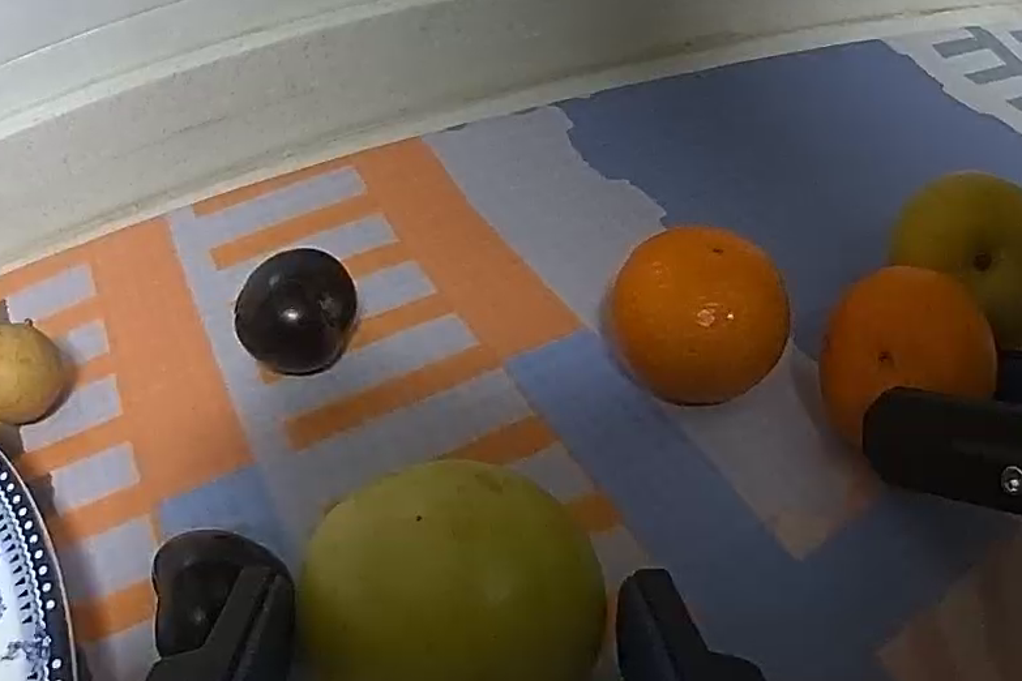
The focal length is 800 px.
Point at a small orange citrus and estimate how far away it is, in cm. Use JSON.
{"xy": [698, 305], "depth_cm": 15.8}
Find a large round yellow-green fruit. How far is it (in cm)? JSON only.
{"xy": [452, 600], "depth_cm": 10.4}
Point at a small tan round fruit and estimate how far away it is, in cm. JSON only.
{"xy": [17, 371], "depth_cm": 17.4}
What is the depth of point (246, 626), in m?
0.10
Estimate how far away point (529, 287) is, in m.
0.21
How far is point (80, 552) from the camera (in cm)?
15.7
